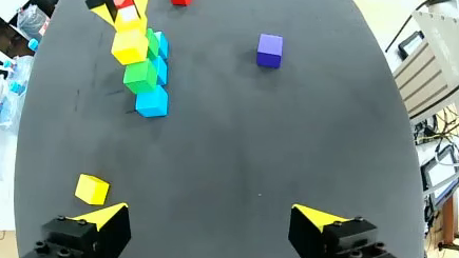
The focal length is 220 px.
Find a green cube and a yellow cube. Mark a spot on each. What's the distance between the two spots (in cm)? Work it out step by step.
Green cube: at (140, 74), depth ~ 23.6 cm
Yellow cube: at (91, 190), depth ~ 23.9 cm
Gap across the image ~ 15.4 cm
Depth gap = 23.9 - 23.6 = 0.3 cm
Straight-line distance = sqrt(gap across the image**2 + depth gap**2) = sqrt(15.4**2 + 0.3**2) = 15.4 cm
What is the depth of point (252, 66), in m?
0.282
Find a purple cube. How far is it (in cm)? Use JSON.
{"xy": [269, 51], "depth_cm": 25.0}
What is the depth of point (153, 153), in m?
0.271
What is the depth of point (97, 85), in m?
0.321
